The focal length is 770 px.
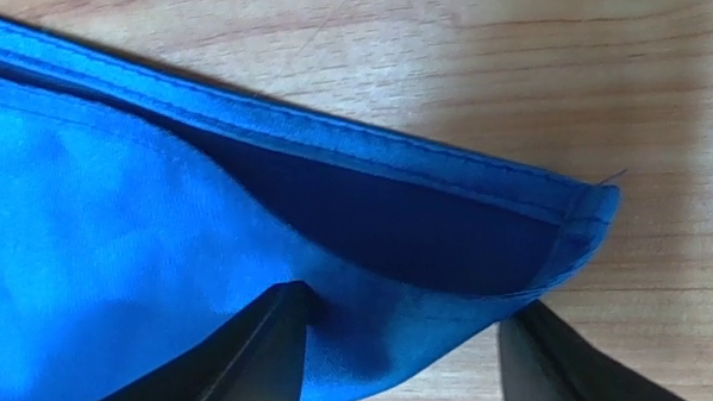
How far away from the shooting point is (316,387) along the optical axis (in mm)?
168

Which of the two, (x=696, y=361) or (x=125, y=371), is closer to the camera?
(x=696, y=361)

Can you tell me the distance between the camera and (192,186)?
6.28 inches

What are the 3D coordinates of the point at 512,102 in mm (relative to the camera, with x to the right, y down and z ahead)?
(28, -17, 136)

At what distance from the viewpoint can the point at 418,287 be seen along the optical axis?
149 mm

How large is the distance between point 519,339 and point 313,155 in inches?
2.14

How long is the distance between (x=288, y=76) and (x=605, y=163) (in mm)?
61

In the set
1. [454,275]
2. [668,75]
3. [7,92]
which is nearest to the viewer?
[668,75]

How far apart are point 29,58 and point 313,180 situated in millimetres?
66

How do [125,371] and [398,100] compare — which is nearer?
[398,100]

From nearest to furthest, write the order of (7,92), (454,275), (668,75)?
1. (668,75)
2. (454,275)
3. (7,92)

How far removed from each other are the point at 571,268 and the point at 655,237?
0.052 feet

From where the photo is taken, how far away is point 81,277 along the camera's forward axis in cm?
17.6

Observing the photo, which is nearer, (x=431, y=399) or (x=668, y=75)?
(x=668, y=75)

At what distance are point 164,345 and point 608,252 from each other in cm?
10.0

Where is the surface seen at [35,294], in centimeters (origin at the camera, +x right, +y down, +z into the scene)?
(-7.5, 2.2, 18.3)

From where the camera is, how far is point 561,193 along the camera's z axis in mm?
137

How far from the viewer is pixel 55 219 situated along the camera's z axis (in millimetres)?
174

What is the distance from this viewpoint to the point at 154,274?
0.169m

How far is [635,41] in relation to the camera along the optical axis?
12.5 cm

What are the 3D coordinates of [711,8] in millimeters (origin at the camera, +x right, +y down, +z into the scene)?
(57, -31, 120)

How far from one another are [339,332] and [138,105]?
6.1 cm

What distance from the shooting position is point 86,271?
0.575 ft
